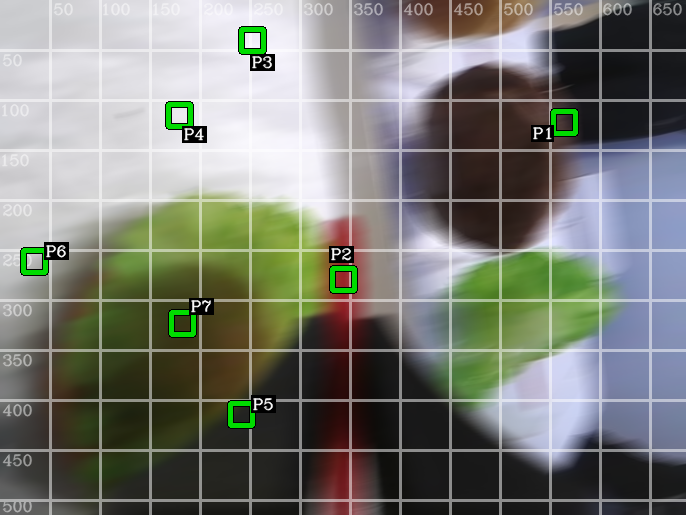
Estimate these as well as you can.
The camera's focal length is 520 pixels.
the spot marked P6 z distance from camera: 153 mm
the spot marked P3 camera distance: 232 mm
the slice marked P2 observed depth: 116 mm
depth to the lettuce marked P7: 167 mm
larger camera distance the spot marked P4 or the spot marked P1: the spot marked P1
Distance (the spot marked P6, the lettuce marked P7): 46 mm
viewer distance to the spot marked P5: 77 mm
